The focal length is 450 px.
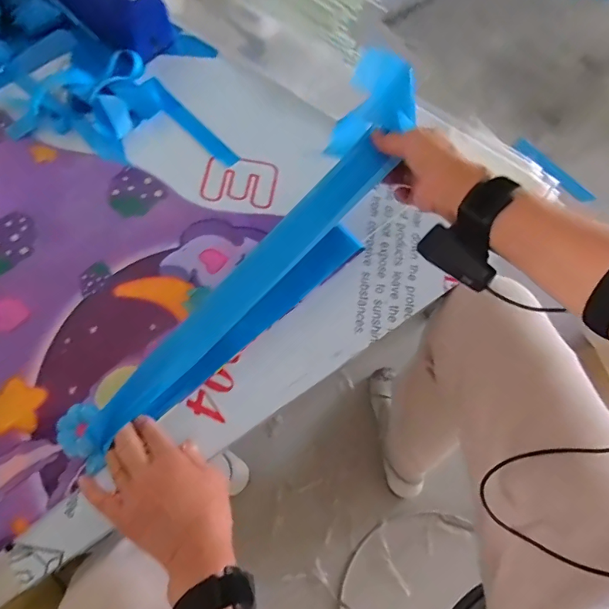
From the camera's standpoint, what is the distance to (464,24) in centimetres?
125.7

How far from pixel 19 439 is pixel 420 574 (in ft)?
2.34

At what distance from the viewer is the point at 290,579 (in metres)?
0.80

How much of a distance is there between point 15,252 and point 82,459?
0.25 meters

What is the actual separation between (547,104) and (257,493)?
1.21m

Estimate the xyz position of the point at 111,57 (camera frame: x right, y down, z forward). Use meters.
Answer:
(-0.261, -0.333, 0.612)

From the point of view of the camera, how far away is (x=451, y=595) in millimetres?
810

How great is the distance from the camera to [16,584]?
42.1 cm

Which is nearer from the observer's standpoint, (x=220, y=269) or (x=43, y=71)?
(x=220, y=269)

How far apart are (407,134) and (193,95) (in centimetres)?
36.3

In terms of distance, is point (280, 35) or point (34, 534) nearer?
point (34, 534)

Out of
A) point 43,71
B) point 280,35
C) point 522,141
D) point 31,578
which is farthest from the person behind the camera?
point 522,141

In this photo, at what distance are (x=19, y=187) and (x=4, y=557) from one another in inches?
16.03

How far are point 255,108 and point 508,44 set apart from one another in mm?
986

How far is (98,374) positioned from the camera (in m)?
0.49

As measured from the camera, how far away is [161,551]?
381 millimetres

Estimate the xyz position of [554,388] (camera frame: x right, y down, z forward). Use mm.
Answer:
(250, 84, 456)

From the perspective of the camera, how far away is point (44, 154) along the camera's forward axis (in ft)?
1.89

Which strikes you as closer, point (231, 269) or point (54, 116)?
point (231, 269)

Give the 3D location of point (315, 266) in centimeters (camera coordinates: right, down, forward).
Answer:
(1.4, -4.6, 54.8)

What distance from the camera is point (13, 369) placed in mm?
483

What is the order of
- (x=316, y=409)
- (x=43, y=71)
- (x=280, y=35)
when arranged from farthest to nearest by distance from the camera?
(x=316, y=409)
(x=280, y=35)
(x=43, y=71)

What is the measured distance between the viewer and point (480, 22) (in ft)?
4.09
